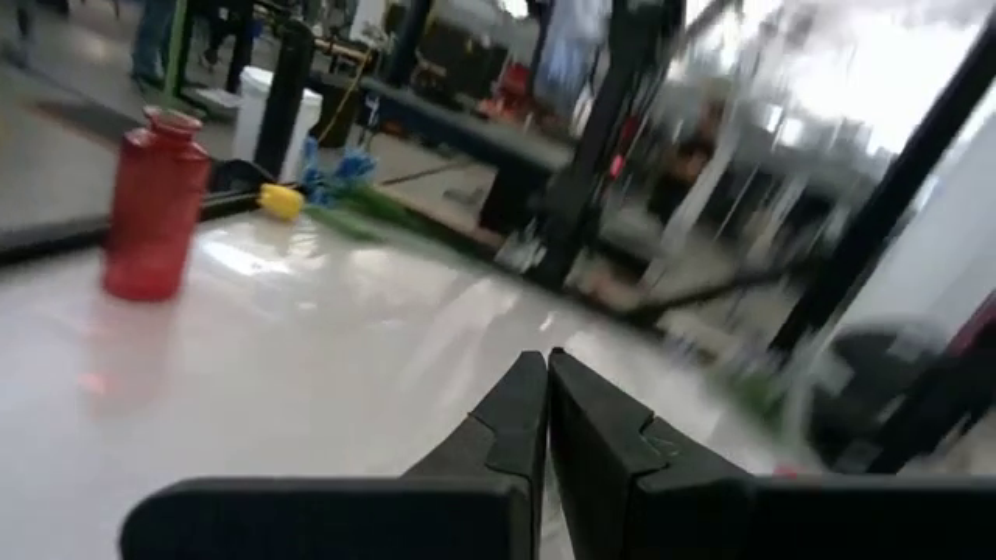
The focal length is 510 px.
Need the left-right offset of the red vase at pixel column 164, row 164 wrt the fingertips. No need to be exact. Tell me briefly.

Looks like 0.24m to the left.

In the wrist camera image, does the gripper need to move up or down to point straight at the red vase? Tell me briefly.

Needs to go up.

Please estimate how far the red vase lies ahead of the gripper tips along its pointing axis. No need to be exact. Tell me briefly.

That'd be 0.25m.

